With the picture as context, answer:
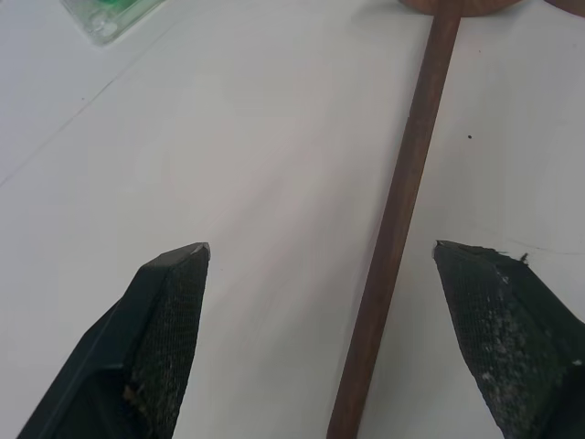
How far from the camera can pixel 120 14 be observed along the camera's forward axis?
0.923ft

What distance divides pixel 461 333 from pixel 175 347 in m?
0.068

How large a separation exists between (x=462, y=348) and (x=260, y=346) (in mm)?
96

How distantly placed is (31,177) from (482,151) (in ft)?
0.941

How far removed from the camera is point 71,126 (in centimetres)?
25.8

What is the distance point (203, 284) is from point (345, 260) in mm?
89

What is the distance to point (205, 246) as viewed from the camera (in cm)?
10.1

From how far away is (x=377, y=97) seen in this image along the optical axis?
19.6 centimetres

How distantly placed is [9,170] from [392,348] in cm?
28.6

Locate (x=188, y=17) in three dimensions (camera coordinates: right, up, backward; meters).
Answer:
(-0.076, 0.150, -0.262)

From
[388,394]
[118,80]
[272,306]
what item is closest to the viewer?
[388,394]

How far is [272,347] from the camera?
161 mm

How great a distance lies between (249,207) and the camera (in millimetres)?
192

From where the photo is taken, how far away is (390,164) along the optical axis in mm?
183

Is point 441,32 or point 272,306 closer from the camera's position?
point 272,306

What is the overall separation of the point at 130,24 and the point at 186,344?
0.285 m

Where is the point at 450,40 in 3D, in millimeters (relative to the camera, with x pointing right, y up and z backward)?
(87, 100, -197)

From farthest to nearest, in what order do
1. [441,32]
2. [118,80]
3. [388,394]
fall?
[118,80]
[441,32]
[388,394]

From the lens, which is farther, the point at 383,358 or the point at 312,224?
the point at 312,224

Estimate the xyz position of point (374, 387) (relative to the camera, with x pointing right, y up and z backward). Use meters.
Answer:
(0.033, -0.068, -0.145)

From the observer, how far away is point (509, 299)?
6.9 centimetres

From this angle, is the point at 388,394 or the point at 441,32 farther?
the point at 441,32

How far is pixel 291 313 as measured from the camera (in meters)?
0.167
